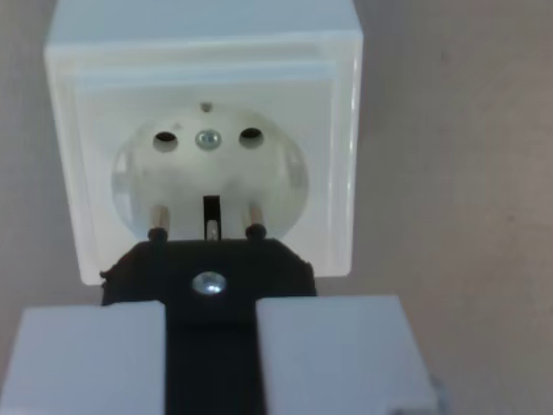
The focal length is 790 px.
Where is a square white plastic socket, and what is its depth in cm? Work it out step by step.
Location: (204, 69)
Opposite edges: (55, 120), (356, 110)
Apparent span = sqrt((356 - 55)^2 + (120 - 110)^2) = 301 px
Actual span: about 5.9 cm
Depth = focal length * actual span / apparent span = 790 * 5.9 / 301 = 15.5 cm
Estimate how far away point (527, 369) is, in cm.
25.9
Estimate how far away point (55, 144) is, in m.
0.212
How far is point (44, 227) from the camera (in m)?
0.227
